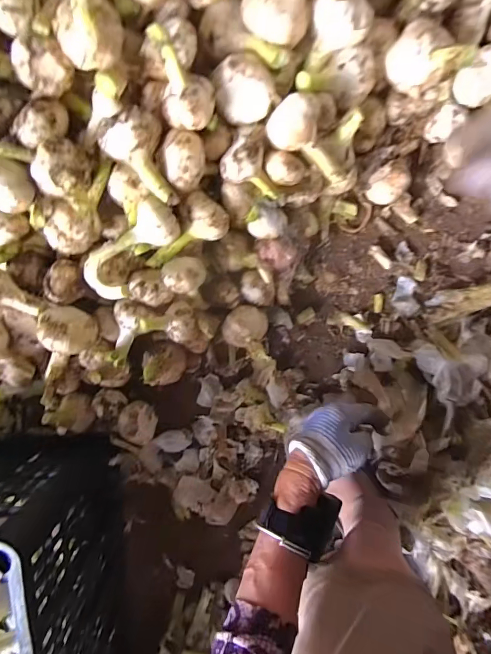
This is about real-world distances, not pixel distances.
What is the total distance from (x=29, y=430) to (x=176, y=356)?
0.811 feet

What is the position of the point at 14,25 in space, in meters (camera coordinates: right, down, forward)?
(-0.207, -0.271, 0.334)

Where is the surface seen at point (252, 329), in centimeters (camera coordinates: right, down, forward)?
(0.9, 0.4, 48.8)

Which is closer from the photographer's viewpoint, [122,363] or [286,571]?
[286,571]

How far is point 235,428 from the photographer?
0.54m

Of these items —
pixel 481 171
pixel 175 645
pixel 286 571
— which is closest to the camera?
pixel 481 171

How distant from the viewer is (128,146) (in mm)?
366

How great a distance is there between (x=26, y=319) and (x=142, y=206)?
7.89 inches

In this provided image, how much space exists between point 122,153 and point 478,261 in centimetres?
45.9

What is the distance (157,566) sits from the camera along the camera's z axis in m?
0.61

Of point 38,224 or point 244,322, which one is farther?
point 244,322

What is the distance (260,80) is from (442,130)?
0.789 ft

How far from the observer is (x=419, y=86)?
0.40 meters

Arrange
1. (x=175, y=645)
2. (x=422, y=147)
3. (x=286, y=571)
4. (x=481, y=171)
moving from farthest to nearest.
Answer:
(x=175, y=645) → (x=422, y=147) → (x=286, y=571) → (x=481, y=171)

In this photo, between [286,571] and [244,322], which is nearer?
[286,571]

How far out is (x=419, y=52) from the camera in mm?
372

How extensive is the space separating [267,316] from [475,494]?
0.33 m

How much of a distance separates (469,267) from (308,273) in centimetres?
21.6

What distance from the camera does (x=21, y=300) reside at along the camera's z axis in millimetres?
436

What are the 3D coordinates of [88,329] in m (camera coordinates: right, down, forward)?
(-0.189, 0.003, 0.448)

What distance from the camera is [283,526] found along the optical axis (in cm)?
36.0

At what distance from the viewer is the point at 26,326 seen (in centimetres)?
45.6

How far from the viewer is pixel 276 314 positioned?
513 millimetres
